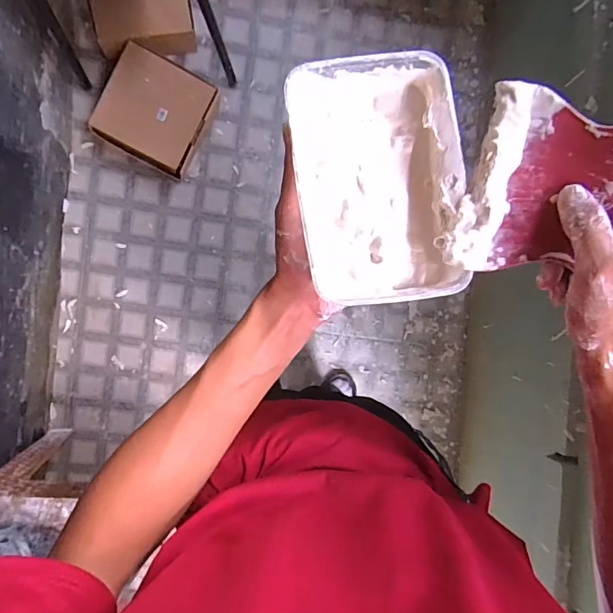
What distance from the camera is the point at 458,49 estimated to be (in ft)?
4.659

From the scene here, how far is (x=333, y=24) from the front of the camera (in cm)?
140.0

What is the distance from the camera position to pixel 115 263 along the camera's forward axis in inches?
53.52

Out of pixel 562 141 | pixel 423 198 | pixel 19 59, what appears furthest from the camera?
pixel 19 59

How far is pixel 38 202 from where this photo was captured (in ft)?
3.968

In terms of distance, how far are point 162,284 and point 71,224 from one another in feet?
0.965

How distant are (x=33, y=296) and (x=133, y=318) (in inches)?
9.99

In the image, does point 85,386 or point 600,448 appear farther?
point 85,386

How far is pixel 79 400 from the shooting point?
132.6 centimetres

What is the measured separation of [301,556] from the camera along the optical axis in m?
0.267

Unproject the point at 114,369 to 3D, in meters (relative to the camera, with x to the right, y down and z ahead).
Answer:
(-0.555, 0.189, 1.339)

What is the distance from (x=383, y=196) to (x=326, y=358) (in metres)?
1.093

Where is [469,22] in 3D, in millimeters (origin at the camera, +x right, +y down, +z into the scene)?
(474, -815, 1396)

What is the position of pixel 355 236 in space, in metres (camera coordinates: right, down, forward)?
(0.037, -0.050, 0.347)

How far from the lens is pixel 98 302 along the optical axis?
4.419ft

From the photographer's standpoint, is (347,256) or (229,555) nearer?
(229,555)

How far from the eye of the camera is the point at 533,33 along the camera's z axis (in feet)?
3.716

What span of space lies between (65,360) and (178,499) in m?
1.151

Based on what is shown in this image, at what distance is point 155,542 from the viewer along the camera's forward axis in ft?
1.071

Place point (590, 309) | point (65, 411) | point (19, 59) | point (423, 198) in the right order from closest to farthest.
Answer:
point (590, 309) < point (423, 198) < point (19, 59) < point (65, 411)

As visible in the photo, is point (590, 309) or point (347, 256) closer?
point (590, 309)

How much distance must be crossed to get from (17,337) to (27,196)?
34.2 cm

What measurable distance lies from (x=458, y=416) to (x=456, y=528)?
1.194m
